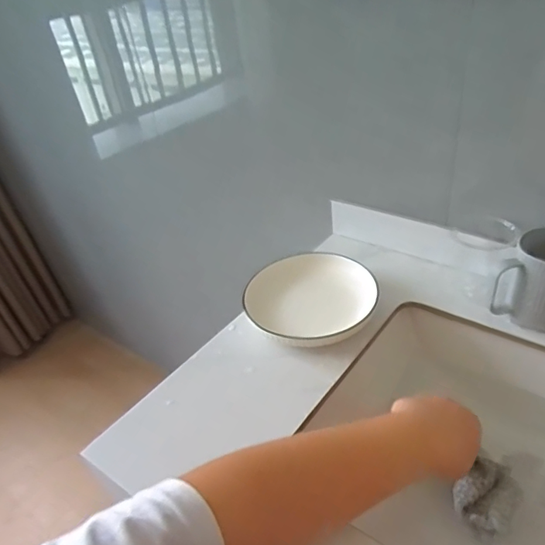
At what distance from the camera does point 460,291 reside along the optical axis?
0.614 meters

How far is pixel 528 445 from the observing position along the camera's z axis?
0.549 m

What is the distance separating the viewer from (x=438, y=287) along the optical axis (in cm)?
62.9

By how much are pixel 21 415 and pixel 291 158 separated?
1.741 meters

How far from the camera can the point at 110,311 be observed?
78.84 inches

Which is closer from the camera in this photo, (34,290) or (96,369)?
(34,290)

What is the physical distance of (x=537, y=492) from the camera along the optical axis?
46.1 centimetres

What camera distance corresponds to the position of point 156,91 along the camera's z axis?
2345 millimetres

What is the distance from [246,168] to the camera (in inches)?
98.43

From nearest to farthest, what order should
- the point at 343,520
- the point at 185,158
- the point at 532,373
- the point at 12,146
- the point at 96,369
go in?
1. the point at 343,520
2. the point at 532,373
3. the point at 12,146
4. the point at 96,369
5. the point at 185,158

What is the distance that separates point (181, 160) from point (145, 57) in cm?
52.0

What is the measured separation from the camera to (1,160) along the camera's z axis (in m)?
1.650

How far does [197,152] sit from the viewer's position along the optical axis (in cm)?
224.0

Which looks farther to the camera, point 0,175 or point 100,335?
point 100,335

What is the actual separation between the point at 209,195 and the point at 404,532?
2029mm

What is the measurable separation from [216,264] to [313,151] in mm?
877

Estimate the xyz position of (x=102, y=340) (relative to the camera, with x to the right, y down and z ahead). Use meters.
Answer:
(-0.705, 0.286, 1.976)

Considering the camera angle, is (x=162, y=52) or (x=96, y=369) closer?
(x=96, y=369)

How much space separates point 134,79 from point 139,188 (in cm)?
63.0

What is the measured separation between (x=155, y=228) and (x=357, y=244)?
59.16 inches

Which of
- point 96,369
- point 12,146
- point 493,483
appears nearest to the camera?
point 493,483

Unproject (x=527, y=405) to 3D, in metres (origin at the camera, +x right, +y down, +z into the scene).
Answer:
(0.328, 0.171, 0.559)

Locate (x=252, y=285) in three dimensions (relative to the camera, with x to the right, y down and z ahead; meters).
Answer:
(-0.026, 0.019, 0.625)
